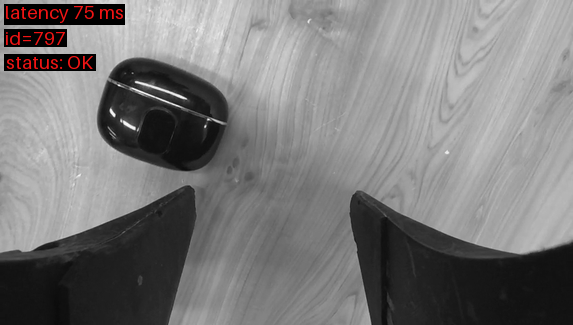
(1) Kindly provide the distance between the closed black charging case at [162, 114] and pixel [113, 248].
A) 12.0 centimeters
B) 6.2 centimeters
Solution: B
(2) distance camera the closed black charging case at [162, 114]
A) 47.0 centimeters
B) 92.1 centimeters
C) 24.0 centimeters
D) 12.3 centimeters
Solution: D
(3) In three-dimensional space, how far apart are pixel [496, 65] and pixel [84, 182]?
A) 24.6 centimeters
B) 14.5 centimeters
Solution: A
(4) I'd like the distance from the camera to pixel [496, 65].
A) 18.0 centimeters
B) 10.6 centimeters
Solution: A
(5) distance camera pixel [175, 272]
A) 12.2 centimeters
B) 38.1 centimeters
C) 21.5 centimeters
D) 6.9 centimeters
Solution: A
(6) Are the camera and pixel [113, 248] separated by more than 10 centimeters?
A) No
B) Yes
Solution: A
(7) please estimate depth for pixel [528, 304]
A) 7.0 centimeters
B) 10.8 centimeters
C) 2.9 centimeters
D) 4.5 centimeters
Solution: D
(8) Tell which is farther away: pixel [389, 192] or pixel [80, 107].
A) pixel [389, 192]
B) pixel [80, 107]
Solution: A
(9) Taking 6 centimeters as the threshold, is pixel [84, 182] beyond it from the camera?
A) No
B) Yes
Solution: B
